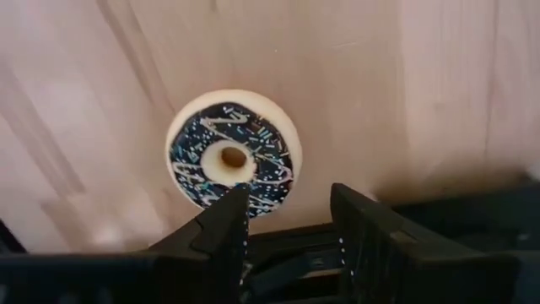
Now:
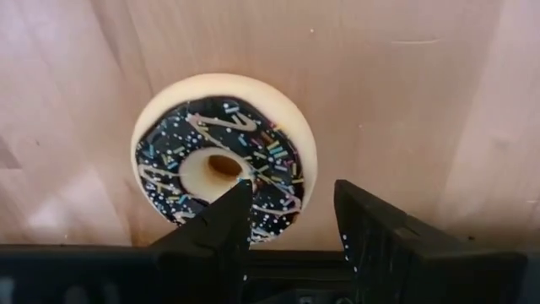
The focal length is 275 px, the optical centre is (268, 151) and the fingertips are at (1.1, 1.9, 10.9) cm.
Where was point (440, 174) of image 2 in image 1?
[401, 138]
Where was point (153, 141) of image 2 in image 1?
[180, 143]
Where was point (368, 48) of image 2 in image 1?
[317, 53]
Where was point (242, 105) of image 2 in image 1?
[235, 106]
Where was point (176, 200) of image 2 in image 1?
[202, 187]
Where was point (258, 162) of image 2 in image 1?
[253, 145]
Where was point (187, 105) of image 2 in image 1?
[199, 113]
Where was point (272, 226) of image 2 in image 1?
[275, 195]
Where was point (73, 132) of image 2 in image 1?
[122, 155]
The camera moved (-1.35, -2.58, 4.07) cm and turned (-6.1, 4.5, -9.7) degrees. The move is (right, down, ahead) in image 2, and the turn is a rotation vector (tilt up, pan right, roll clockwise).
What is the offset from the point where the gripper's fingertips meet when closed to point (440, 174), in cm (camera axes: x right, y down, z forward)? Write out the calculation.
Match in image 1: (401, 138)
Lens distortion: small
Corrected for the turn = (401, 138) rotated by (6.1, -4.5, 9.7) degrees = (379, 130)
Shift in x = 379 - 440 = -61 px
Pixels from centre = 379 - 268 = 111 px
Depth = (focal length · move right - pixels from centre · move ahead) / shift = (275 · (-1.35) - 111 · 4.07) / (-61) = (-371.25 - 451.77) / (-61) = -823.02 / (-61) = 13.5 cm
Right of the camera = (x - centre x) · depth / focal length = (440 - 268) · 13.5 / 275 = 8.4 cm
Down from the camera = (y - centre y) · depth / focal length = (174 - 151) · 13.5 / 275 = 1.1 cm
Offset = (right, down, depth) - fingertips = (8.4, 1.1, 13.5) - (1.1, 1.9, 10.9) = (7.3, -0.8, 2.6) cm
Between the fingers? no
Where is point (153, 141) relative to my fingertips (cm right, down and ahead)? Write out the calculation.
Match in image 1: (180, 143)
Lens distortion: small
Corrected for the turn = (180, 143) rotated by (6.1, -4.5, 9.7) degrees = (160, 96)
Shift in y = 96 - 141 = -45 px
Pixels from centre = 96 - 151 = -55 px
Depth = (focal length · move down - pixels from centre · move ahead) / shift = (275 · (-2.58) - (-55) · 4.07) / (-45) = (-709.5 - (-223.85)) / (-45) = -485.65 / (-45) = 10.8 cm
Right of the camera = (x - centre x) · depth / focal length = (153 - 268) · 10.8 / 275 = -4.5 cm
Down from the camera = (y - centre y) · depth / focal length = (141 - 151) · 10.8 / 275 = -0.4 cm
Offset = (right, down, depth) - fingertips = (-4.5, -0.4, 10.8) - (1.1, 1.9, 10.9) = (-5.6, -2.3, -0.1) cm
Between the fingers? no
